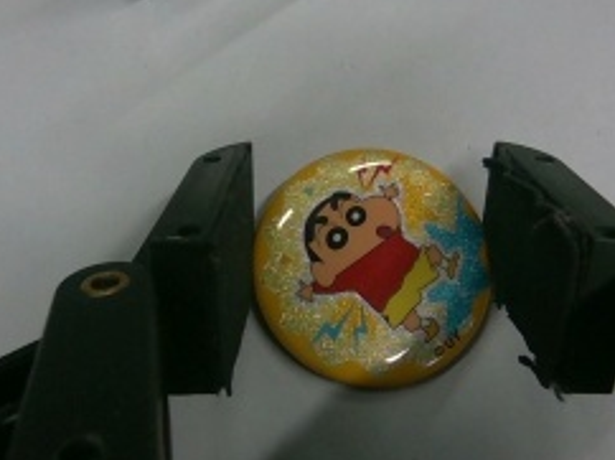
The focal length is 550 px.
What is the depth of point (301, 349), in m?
0.099
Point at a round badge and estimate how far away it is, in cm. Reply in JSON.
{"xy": [369, 275], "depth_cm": 10.2}
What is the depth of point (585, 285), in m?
0.069
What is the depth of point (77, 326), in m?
0.056
